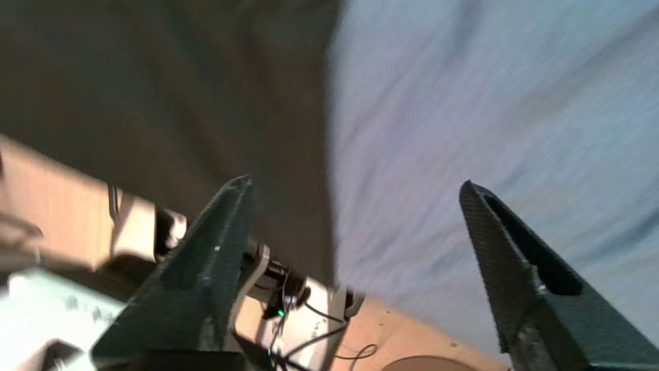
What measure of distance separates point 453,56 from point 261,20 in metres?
0.07

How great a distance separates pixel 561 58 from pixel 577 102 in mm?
16

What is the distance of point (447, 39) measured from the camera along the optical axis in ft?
0.39

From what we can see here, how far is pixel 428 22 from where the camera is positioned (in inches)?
4.63

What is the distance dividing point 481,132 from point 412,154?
0.03m

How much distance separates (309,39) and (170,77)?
0.228 feet

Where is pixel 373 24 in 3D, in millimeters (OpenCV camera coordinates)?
(16, -61, 124)

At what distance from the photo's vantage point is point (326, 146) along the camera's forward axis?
0.501 feet

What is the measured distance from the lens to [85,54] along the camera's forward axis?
157 mm

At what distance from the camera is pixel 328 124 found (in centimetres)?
14.7

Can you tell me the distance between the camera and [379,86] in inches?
5.25

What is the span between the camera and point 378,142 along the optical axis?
145 millimetres

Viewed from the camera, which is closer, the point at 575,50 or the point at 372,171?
the point at 575,50

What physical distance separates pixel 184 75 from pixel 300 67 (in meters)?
0.06

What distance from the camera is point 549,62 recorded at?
11.0cm

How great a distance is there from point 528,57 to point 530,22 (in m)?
0.01

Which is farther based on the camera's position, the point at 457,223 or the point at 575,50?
the point at 457,223

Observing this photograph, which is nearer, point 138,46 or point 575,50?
point 575,50

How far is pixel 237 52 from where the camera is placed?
139 mm

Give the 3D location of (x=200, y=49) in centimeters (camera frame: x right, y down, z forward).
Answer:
(-5.6, -5.9, 14.1)

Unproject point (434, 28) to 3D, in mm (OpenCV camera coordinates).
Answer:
(37, -57, 118)
